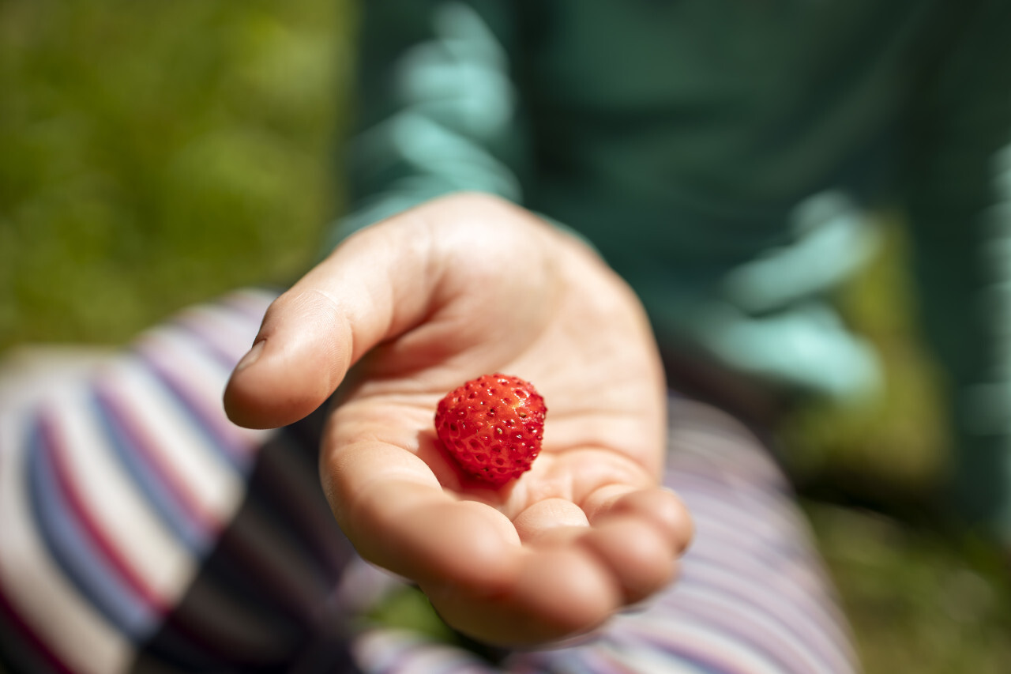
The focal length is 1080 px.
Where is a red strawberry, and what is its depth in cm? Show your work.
Position in the image: (493, 427)
Edge pixels: (462, 385), (524, 472)
Span in the image = sqrt((524 - 462)^2 + (472 - 385)^2) = 107 px
Real span: about 1.6 cm
Depth = focal length * real span / span in the image = 1080 * 1.6 / 107 = 16.1 cm
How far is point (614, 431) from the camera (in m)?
0.176
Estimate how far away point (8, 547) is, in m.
0.206
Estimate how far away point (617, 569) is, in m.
0.134
